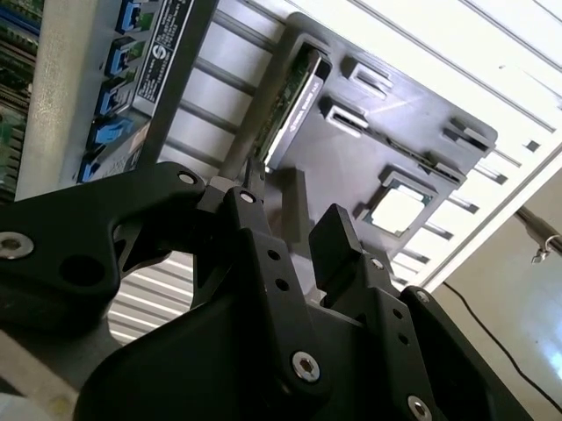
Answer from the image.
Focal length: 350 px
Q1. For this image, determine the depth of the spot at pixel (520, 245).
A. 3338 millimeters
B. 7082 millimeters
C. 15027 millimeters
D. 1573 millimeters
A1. D

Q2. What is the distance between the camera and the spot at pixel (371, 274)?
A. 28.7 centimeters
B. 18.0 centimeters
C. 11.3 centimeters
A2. C

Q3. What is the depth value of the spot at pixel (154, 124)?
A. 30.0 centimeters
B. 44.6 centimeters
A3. A

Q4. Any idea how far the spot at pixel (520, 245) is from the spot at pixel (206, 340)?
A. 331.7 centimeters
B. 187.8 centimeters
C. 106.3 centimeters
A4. B

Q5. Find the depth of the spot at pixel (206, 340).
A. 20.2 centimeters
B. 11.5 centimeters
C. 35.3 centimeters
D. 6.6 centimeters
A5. D

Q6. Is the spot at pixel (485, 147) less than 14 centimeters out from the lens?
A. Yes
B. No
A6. B

